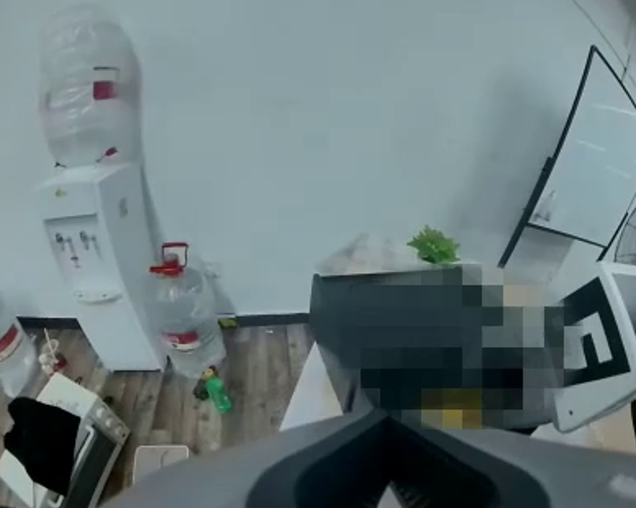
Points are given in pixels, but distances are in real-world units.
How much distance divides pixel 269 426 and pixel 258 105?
121.8cm

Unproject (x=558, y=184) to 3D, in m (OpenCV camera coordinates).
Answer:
(1.033, -0.359, 0.767)

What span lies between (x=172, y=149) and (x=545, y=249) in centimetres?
221.3

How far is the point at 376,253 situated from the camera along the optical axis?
21.78 inches

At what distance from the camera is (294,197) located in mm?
1032

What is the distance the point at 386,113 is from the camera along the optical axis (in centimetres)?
89.3

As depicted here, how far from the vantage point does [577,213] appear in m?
0.861

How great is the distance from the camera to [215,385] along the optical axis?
0.869 m

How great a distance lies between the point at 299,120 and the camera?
88.6cm

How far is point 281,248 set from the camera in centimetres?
113.9

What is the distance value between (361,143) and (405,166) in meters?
0.221

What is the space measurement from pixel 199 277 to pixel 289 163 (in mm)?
570

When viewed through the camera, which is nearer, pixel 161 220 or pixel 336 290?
pixel 336 290

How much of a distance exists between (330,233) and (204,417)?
968 millimetres

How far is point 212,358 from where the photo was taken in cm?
107.8

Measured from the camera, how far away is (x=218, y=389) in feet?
2.871

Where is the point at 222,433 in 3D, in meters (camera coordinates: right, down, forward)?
(-0.430, 0.704, 0.865)

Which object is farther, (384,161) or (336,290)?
(384,161)

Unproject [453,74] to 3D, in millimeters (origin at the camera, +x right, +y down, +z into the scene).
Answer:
(499, -763, 812)

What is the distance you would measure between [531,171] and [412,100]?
0.835m
